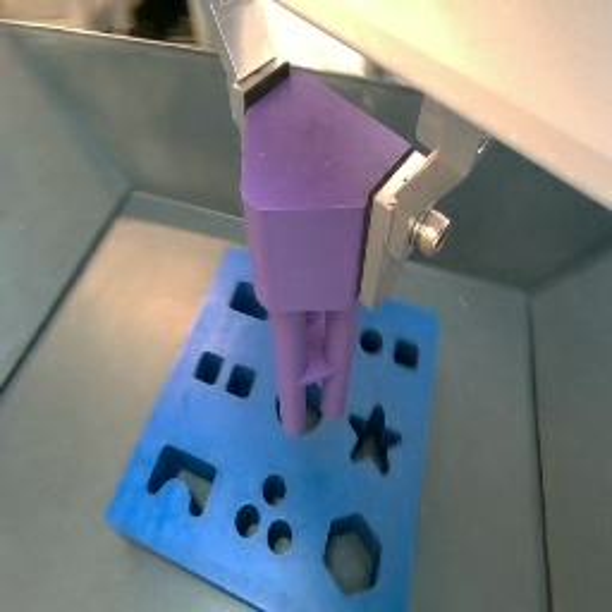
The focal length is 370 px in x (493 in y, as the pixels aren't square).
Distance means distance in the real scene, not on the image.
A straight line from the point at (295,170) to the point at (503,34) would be 6.4 centimeters long.
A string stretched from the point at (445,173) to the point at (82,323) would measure 44.0 centimeters.
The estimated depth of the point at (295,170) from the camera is 11.4 centimeters.
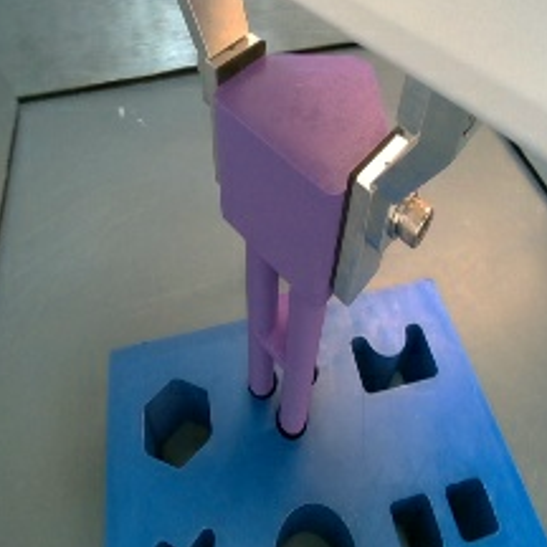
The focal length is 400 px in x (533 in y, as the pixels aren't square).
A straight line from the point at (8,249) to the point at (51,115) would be 15.7 centimeters long.
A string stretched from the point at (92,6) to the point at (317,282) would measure 54.4 centimeters.
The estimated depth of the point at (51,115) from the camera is 45.8 centimeters.
